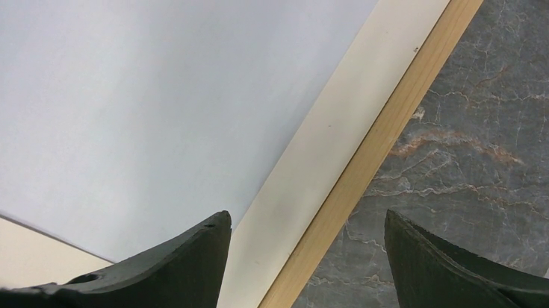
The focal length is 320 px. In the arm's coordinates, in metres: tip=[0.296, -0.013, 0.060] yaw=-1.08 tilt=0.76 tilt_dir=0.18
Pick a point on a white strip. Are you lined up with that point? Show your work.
White strip: pixel (402, 20)
Where the gripper would land if it went straight down: (283, 194)
Error right in the picture ~ 0.076 m
Error up in the picture ~ 0.106 m
Picture right, in the arm's axes = (cos(yaw), sin(yaw)) = (cos(-1.08), sin(-1.08)) = (0.471, -0.882)
Picture up, in the arm's axes = (-sin(yaw), cos(yaw)) = (0.882, 0.471)
Move = error right * picture right + error up * picture up = 0.076 * (0.471, -0.882) + 0.106 * (0.882, 0.471) = (0.129, -0.017) m
Goal = tip + move = (0.296, -0.013) + (0.129, -0.017) = (0.425, -0.030) m
Length of the move = sqrt(0.129**2 + (-0.017)**2) = 0.130 m
Lined up (within 0.02 m)? 0.130 >= 0.02, so no
